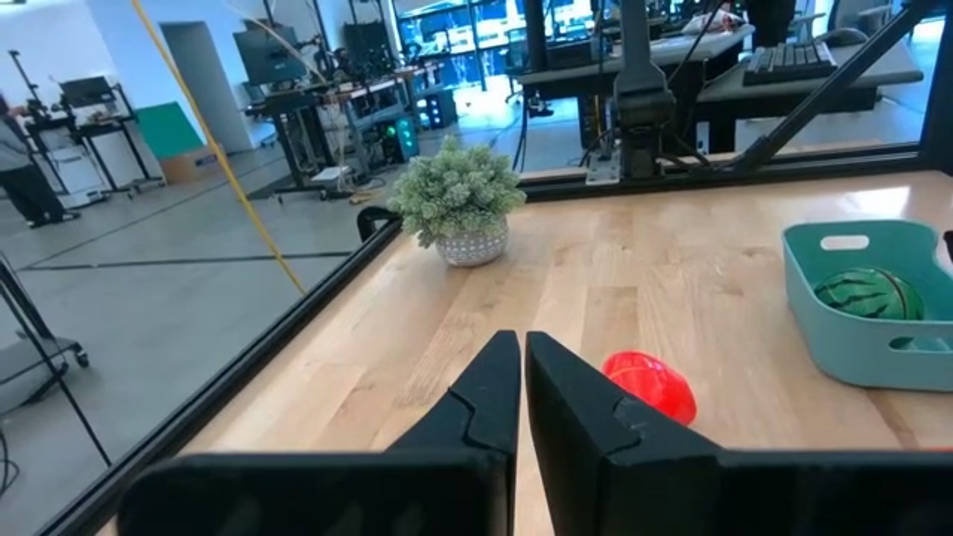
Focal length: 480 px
Operator: Pulled directly away from the camera, would the fuzzy pale-green potted plant lead the way ahead of the red toy fruit at <633, 369>?
Options: no | yes
Robot: yes
Operator: In an image editor, if I drag the red toy fruit at <633, 369> horizontally until it overlaps the gripper, which direction, right or left, do I drag?
Options: left | right
Robot: left
Operator: If a detector's box for the fuzzy pale-green potted plant landed squarely on the red toy fruit at <633, 369>, is the box displaced to the left or right of where it belongs?
Options: right | left
Robot: right
Operator: In the OpenGL convention, where the camera looks down the negative z axis, which object has a z value nearer to zero, the red toy fruit at <633, 369> or the fuzzy pale-green potted plant?
Options: the red toy fruit | the fuzzy pale-green potted plant
Robot: the red toy fruit
Operator: If this photo were flipped upside down, would the red toy fruit at <633, 369> appear below the fuzzy pale-green potted plant?
Options: no | yes
Robot: no
